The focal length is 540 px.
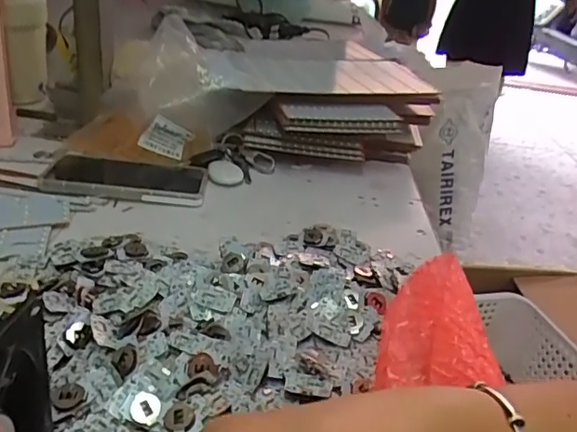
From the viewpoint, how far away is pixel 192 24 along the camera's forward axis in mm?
1133

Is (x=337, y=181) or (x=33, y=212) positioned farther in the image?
(x=337, y=181)

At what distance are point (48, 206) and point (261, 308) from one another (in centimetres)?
25.1

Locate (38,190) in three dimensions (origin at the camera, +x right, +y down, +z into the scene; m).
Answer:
(-0.250, -0.026, 0.539)

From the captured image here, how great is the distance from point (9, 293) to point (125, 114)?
305mm

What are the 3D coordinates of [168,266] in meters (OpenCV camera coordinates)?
(-0.096, 0.041, 0.435)

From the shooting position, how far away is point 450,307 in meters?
0.403

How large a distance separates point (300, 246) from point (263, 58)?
0.337 meters

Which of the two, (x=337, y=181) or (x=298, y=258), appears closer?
(x=298, y=258)

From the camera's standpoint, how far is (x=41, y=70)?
0.728m

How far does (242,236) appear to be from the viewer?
0.557 meters

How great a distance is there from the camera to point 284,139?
2.137 ft

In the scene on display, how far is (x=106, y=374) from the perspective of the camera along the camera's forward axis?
0.339 m

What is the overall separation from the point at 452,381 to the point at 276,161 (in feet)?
1.222

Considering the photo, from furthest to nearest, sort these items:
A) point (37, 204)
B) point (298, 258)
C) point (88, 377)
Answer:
1. point (37, 204)
2. point (298, 258)
3. point (88, 377)

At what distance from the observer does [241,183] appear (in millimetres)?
612

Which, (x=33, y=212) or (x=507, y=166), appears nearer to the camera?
(x=33, y=212)

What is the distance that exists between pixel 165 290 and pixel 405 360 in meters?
0.183

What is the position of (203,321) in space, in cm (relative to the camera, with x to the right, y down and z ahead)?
(-6.2, 7.7, 39.3)

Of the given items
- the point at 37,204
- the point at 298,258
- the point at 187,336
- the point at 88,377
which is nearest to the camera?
the point at 88,377

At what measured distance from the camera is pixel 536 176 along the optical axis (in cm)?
260.4

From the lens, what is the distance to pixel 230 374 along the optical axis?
1.169 feet

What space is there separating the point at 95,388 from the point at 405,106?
52.3 centimetres
